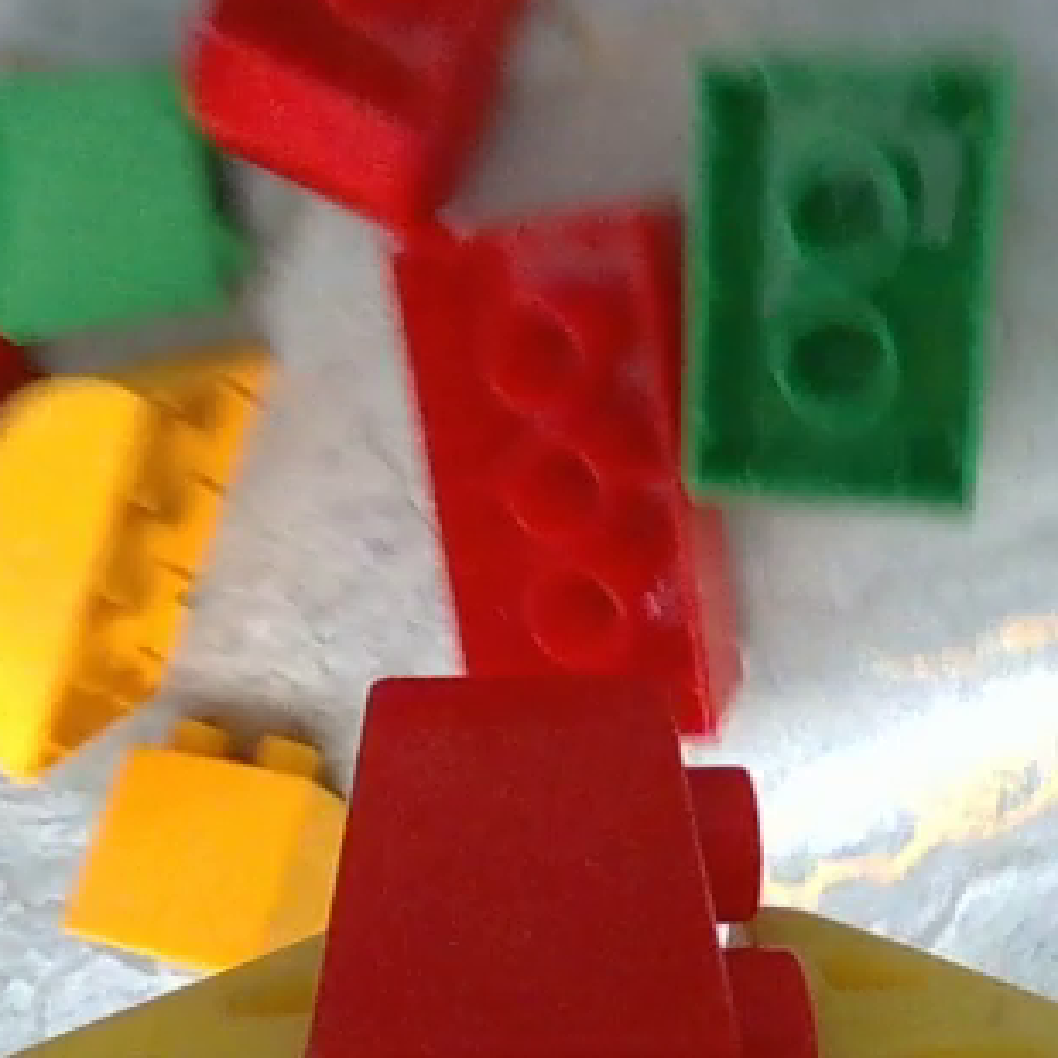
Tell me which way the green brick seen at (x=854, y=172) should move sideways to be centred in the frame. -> Left.
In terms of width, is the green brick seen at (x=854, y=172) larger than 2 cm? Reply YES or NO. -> YES.
